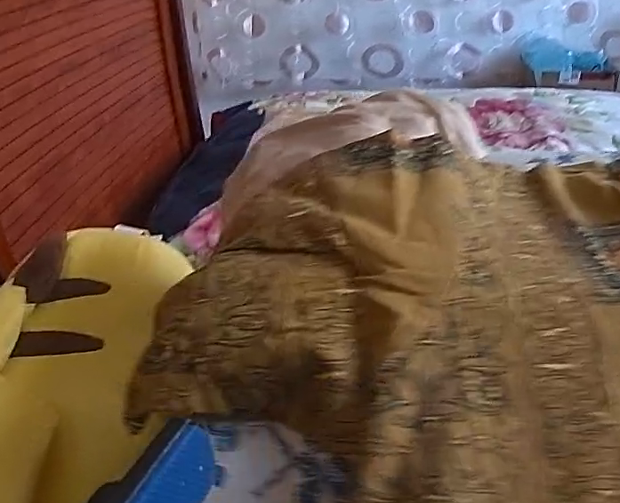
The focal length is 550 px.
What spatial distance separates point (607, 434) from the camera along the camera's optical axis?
178mm

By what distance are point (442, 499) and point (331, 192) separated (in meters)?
0.193

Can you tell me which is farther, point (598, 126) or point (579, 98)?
point (579, 98)

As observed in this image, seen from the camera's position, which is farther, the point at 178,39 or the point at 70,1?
the point at 178,39

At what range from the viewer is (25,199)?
72.4 centimetres

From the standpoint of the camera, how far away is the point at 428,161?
0.336 m

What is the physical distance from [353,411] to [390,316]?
48mm

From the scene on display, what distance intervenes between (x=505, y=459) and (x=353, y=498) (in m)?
0.057

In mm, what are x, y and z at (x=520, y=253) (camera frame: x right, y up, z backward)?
(112, -1, -278)

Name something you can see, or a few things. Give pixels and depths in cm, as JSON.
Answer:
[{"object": "yellow plush toy", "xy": [31, 378], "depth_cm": 40.2}]

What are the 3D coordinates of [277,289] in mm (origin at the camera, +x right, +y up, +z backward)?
(-15, -17, -252)

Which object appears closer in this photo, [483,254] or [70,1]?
[483,254]

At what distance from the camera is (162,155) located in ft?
3.831

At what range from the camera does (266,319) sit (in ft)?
0.771

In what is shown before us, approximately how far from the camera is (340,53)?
6.716 feet

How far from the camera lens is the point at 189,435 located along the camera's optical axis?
108 mm

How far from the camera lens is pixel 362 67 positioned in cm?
205.9

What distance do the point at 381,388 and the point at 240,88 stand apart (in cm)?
213.7
